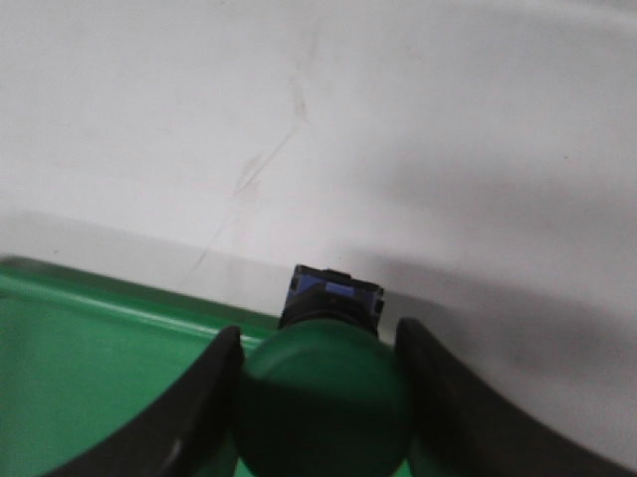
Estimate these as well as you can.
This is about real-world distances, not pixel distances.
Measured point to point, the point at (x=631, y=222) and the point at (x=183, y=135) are 21.0 centimetres apart.
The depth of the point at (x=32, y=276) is 22.0 centimetres.
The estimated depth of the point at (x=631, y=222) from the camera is 22.1 centimetres.
